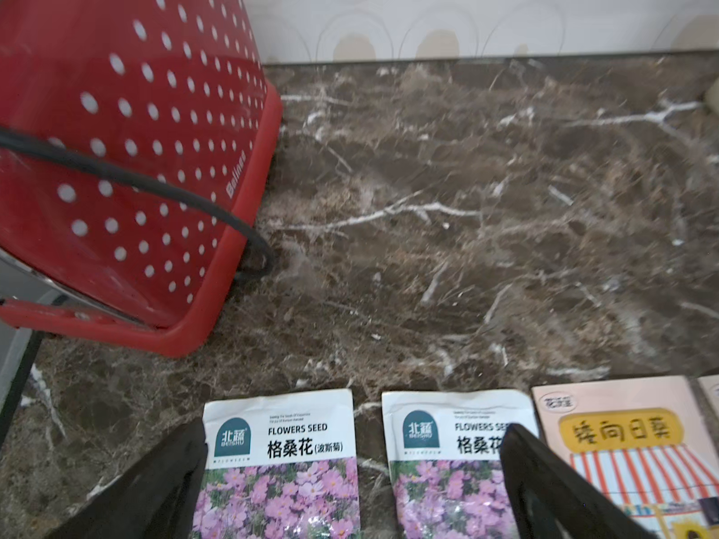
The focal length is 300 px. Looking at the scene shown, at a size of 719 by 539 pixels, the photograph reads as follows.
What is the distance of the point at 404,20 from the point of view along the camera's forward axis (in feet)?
1.24

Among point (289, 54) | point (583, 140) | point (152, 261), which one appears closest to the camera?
point (152, 261)

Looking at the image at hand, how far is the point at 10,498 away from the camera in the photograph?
0.685 feet

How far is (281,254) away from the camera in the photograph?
281 millimetres

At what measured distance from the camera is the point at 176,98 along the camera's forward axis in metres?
0.17

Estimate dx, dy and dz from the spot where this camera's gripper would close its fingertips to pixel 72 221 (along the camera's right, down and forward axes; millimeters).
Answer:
(-122, -70, 32)

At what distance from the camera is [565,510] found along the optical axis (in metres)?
0.07

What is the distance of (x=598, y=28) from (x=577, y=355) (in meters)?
0.41

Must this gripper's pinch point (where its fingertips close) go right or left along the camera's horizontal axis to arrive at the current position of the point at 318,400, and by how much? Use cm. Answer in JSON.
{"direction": "left", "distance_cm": 2.8}

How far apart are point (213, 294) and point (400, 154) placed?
225 millimetres

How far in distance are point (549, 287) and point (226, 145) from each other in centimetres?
28.8

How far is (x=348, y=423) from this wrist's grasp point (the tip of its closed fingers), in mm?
136

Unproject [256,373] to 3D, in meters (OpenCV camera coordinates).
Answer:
(-0.083, 0.079, 0.241)

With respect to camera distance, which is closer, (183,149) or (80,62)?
(80,62)

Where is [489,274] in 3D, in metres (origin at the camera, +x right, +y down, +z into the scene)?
(0.114, 0.004, 0.271)

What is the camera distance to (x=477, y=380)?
0.24m

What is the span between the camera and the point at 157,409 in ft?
0.76

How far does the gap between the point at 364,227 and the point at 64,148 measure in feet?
0.70

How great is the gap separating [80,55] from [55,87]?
0.02 meters

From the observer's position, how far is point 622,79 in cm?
36.4

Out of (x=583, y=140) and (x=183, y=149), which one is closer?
(x=183, y=149)

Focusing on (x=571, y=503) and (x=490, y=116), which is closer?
(x=571, y=503)

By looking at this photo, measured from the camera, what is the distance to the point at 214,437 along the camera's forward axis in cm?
21.4

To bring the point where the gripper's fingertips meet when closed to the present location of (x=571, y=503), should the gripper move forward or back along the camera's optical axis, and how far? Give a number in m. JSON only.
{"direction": "back", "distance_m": 0.029}

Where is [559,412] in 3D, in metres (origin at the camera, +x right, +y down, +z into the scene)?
(0.146, 0.098, 0.227)

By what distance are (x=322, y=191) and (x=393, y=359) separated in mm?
169

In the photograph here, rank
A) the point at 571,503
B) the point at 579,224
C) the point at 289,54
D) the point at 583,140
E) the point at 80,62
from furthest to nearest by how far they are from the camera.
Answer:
1. the point at 289,54
2. the point at 583,140
3. the point at 579,224
4. the point at 80,62
5. the point at 571,503
